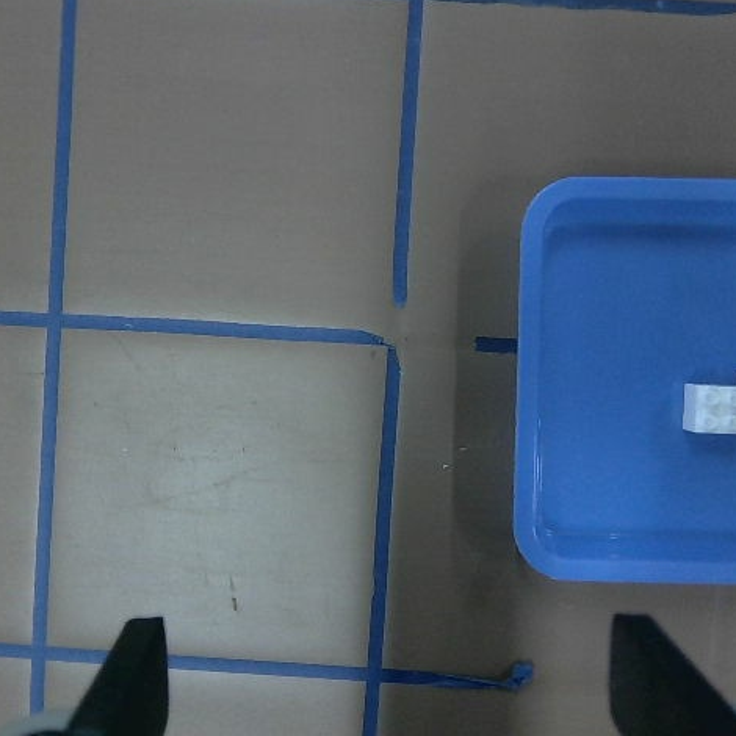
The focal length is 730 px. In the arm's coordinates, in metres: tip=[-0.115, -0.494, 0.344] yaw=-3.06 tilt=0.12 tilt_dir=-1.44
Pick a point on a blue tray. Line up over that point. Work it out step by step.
Blue tray: at (661, 285)
Where the gripper would land: (361, 448)
Offset right in the picture ~ 0.210 m
Offset up in the picture ~ 0.111 m
Picture right, in the arm's axes = (cos(yaw), sin(yaw)) = (cos(-3.06), sin(-3.06)) = (-0.997, -0.082)
Picture up, in the arm's axes = (-sin(yaw), cos(yaw)) = (0.082, -0.997)
Move = offset right * picture right + offset up * picture up = 0.210 * (-0.997, -0.082) + 0.111 * (0.082, -0.997) = (-0.200, -0.128) m
Goal = tip + move = (-0.115, -0.494) + (-0.200, -0.128) = (-0.315, -0.622) m
Length of the move = sqrt((-0.200)**2 + (-0.128)**2) = 0.237 m
Lined up before moving (within 0.02 m)? 0.237 >= 0.02, so no
